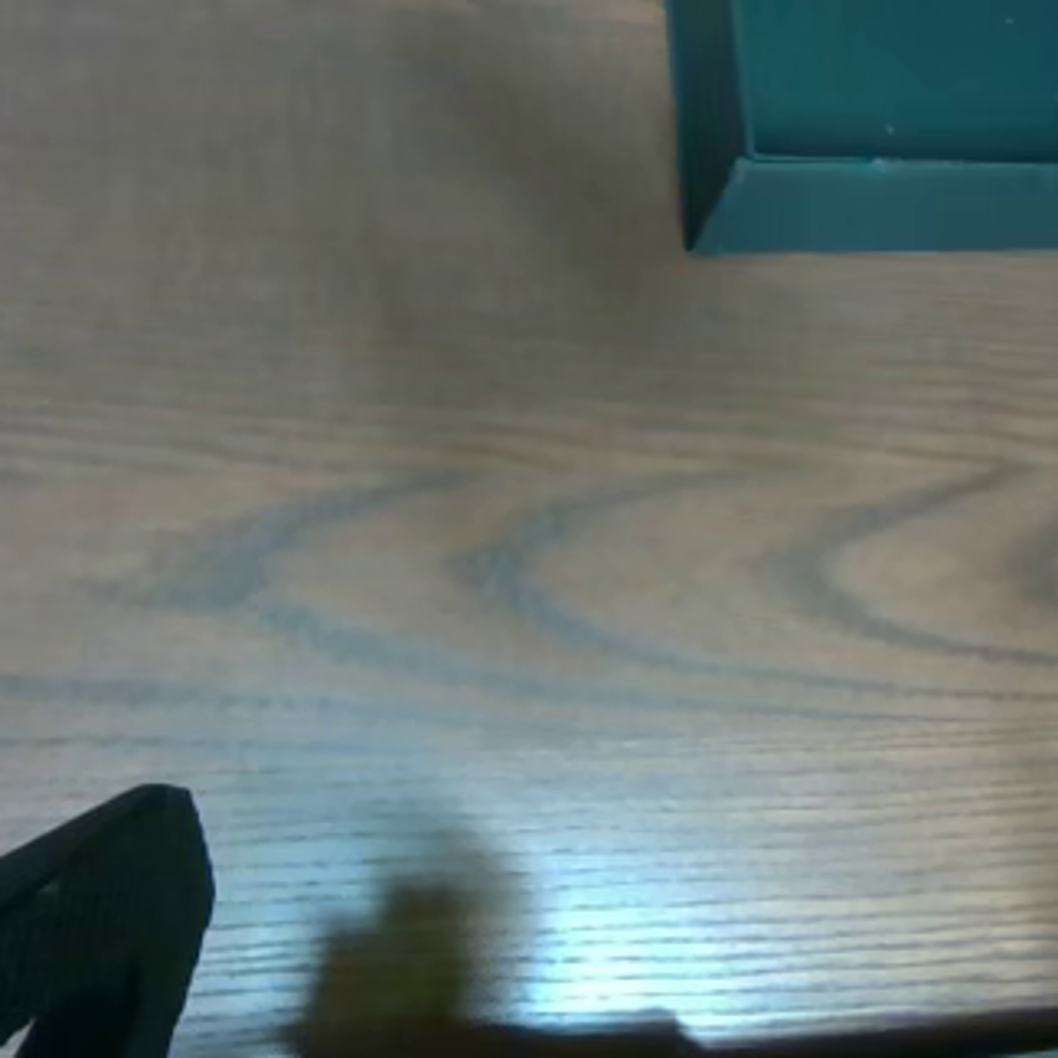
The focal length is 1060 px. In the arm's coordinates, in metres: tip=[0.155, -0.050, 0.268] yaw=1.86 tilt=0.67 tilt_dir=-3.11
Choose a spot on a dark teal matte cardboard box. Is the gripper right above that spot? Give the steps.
Dark teal matte cardboard box: at (961, 57)
Going straight down, the gripper lands at: (514, 717)
Gap right in the image ≈ 0.172 m
Gap up in the image ≈ 0.271 m
Image right, in the arm's axes = (cos(yaw), sin(yaw)) = (cos(1.86), sin(1.86)) = (-0.285, 0.958)
Image up, in the arm's axes = (-sin(yaw), cos(yaw)) = (-0.958, -0.285)
Move = gap right * image right + gap up * image up = 0.172 * (-0.285, 0.958) + 0.271 * (-0.958, -0.285) = (-0.309, 0.088) m
New position = tip + move = (0.155, -0.050) + (-0.309, 0.088) = (-0.154, 0.038) m
Distance to move = sqrt((-0.309)^2 + 0.088^2) = 0.321 m
Lined up (within 0.02 m)? 0.321 >= 0.02, so no
